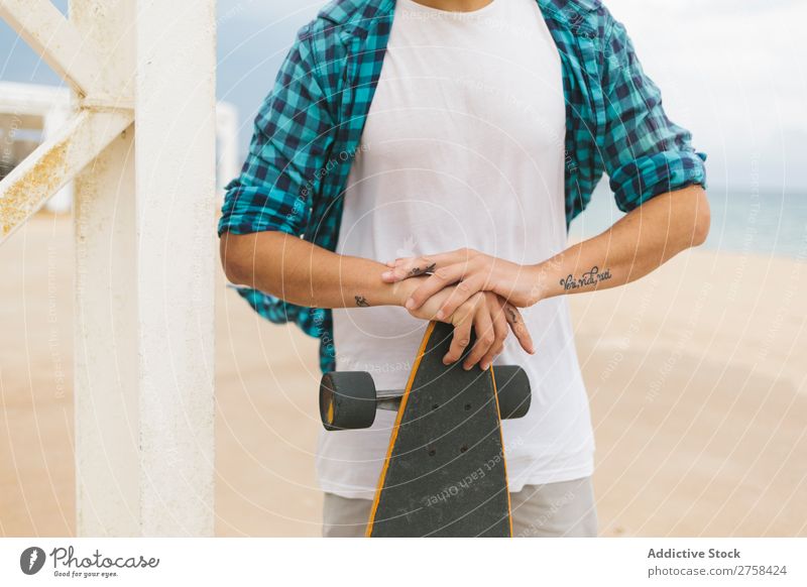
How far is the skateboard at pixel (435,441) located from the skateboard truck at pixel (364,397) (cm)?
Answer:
10.3 cm
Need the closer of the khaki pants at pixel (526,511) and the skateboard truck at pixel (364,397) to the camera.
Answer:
the skateboard truck
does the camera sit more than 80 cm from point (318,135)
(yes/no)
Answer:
yes
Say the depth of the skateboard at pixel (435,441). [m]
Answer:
1.463 m.
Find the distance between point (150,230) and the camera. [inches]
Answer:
It's about 53.3 in away.
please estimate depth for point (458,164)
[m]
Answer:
Looks like 1.580 m.
